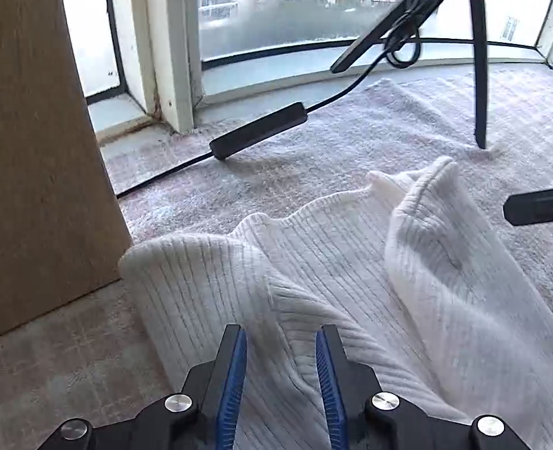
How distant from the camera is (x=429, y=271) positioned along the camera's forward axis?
17.1 centimetres

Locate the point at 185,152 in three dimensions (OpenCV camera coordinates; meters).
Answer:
(-0.066, -0.053, 0.247)

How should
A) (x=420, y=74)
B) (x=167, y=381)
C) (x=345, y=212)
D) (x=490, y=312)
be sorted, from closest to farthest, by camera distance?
(x=167, y=381) < (x=490, y=312) < (x=345, y=212) < (x=420, y=74)

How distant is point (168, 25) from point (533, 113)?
0.459 m

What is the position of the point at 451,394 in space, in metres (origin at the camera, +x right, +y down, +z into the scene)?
(0.080, 0.076, 0.132)

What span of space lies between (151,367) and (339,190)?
0.515 feet

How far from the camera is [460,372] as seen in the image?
0.440 feet

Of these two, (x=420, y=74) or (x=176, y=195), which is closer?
(x=176, y=195)

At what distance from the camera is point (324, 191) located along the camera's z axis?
8.93 inches

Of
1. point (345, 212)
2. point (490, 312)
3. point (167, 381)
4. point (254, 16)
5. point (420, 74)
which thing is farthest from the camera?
point (420, 74)

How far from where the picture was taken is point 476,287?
0.563 feet

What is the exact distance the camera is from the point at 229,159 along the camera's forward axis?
24.2 centimetres

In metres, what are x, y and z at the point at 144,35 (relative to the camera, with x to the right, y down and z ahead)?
(-0.093, -0.135, 0.210)

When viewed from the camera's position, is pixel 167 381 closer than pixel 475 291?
Yes

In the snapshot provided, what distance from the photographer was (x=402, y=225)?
184mm

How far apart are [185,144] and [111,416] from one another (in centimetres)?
19.2

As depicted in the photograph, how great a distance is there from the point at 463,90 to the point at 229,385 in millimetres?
434

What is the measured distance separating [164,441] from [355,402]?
0.046 m

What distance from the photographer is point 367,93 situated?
0.326 m

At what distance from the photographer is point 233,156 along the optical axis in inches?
9.64

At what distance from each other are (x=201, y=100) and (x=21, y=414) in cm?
25.8

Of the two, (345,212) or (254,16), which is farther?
(254,16)

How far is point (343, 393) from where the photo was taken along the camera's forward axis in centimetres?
8.1
